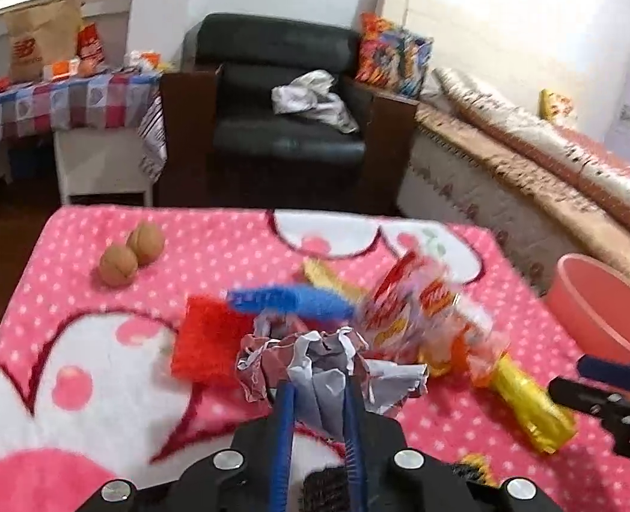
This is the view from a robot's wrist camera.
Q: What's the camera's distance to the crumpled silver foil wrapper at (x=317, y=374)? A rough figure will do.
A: 121 mm.
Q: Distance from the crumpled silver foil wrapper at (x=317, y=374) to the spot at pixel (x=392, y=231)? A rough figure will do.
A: 314 mm.
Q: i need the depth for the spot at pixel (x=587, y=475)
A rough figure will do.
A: 182 mm.
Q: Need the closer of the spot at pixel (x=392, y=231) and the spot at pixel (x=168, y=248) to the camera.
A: The spot at pixel (x=168, y=248).
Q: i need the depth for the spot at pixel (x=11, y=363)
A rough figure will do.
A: 178 mm.
